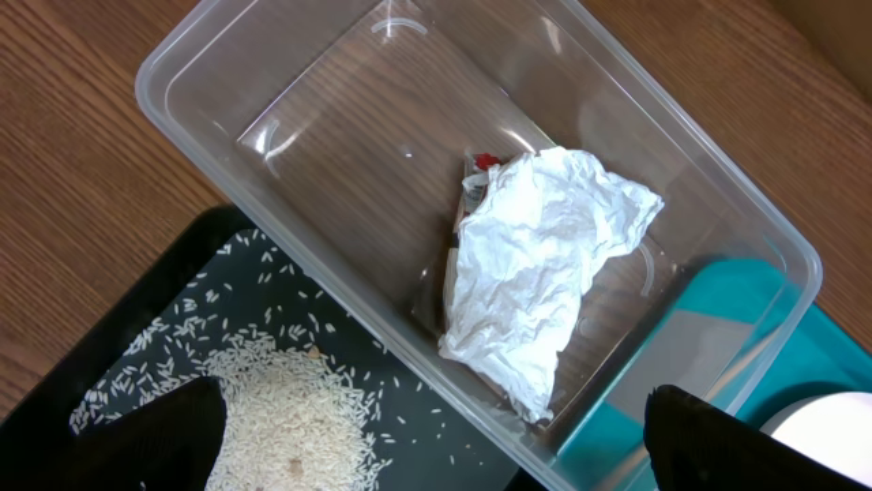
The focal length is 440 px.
how much further does the gripper need to advance to be level with the white tissue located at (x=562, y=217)
(A) 265 millimetres
(B) 378 millimetres
(C) 185 millimetres
=> (C) 185 millimetres
Is the white tissue to your left, gripper-wise?
(A) Yes
(B) No
=> (B) No
